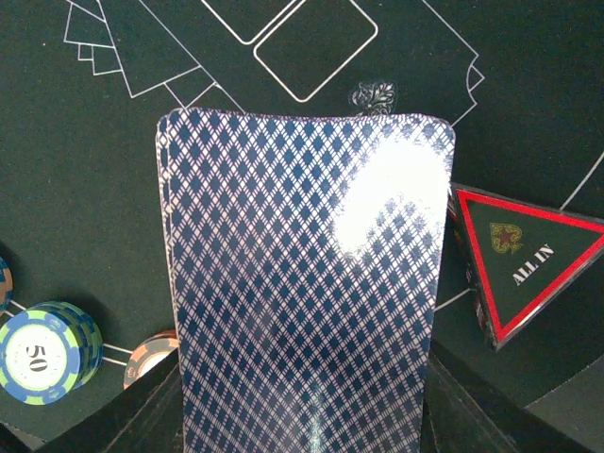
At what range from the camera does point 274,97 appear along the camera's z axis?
15.9 centimetres

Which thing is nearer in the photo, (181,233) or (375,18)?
(181,233)

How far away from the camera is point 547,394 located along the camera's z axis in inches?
5.87

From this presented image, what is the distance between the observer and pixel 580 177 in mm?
147

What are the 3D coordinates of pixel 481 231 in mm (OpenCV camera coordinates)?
(70, 2, 140)

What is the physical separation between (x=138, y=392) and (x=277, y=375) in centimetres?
2.9

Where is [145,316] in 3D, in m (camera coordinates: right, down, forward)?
(-0.068, 0.040, 0.165)

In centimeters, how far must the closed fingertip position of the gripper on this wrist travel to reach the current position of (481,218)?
8.9

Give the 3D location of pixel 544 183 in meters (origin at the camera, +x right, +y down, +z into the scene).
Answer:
(0.100, -0.018, 0.148)

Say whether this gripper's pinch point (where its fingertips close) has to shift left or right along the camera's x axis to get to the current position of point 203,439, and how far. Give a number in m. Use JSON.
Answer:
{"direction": "left", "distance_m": 0.023}

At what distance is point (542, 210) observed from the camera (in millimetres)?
138

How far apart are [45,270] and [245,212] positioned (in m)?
0.147

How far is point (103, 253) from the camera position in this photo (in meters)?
0.167

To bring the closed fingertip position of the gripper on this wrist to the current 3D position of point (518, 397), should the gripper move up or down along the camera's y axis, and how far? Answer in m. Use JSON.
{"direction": "down", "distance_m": 0.036}

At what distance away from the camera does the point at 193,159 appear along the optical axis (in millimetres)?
70

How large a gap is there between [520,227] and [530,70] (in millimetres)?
65

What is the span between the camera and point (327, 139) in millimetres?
74

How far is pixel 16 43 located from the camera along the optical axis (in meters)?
0.170

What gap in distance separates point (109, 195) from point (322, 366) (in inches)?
5.24

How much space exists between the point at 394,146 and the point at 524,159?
0.348ft

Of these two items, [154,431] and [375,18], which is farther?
[375,18]

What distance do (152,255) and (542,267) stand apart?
0.524ft

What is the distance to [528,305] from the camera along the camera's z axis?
0.139 metres

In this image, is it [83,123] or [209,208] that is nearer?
[209,208]

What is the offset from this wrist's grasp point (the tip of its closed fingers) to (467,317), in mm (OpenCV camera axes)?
(67, 4, 56)
